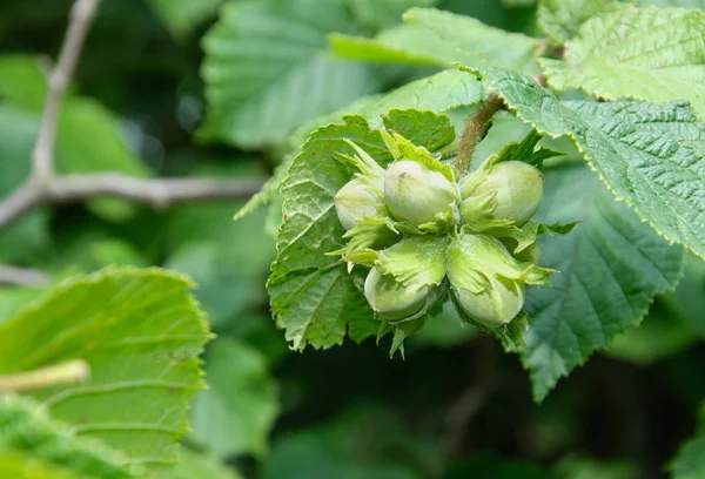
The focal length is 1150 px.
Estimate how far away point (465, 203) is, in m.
0.263
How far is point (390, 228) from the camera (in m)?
0.263
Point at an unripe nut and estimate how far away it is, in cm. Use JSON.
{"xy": [512, 190], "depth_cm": 26.1}
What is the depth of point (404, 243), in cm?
26.5
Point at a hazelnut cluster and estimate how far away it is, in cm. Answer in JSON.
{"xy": [441, 233], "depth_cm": 26.5}
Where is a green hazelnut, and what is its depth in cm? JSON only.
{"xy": [487, 278], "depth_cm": 25.6}
